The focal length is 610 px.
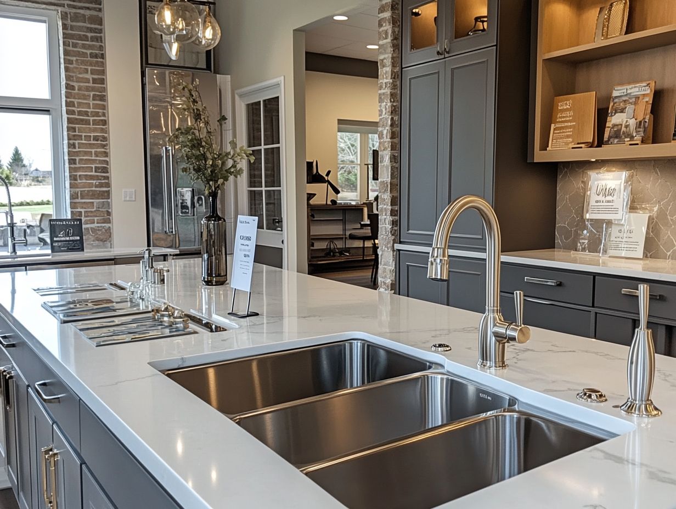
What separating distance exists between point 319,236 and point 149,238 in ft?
11.7

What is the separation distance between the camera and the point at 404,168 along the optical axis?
13.3 feet

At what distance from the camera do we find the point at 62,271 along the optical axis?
2.96 metres

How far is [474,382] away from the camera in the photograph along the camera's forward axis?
1246 millimetres

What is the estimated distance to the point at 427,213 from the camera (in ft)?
12.8

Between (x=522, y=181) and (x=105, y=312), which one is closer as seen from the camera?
(x=105, y=312)

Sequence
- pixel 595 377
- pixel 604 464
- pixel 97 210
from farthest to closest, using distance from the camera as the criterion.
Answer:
pixel 97 210 → pixel 595 377 → pixel 604 464

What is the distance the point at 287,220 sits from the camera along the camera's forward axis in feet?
18.1

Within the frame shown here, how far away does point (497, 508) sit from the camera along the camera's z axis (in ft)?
2.31

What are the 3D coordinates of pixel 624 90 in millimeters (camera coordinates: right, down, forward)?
(1526, -872, 3240)

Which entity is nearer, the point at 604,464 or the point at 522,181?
the point at 604,464

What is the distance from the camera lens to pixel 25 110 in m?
5.74

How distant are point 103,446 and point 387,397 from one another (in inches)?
22.1

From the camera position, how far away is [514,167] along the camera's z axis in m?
3.51

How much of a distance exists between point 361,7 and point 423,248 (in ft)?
6.47

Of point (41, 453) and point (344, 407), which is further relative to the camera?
point (41, 453)

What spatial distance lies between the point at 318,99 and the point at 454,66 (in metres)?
5.64

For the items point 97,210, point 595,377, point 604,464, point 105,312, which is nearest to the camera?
point 604,464

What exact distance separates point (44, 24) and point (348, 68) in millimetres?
4524

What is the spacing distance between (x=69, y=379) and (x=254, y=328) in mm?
523

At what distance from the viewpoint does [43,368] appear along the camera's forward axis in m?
1.58

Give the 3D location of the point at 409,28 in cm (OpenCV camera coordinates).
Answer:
(46, -147, 394)

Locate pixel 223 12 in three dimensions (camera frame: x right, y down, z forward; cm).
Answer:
(-123, -260, 655)
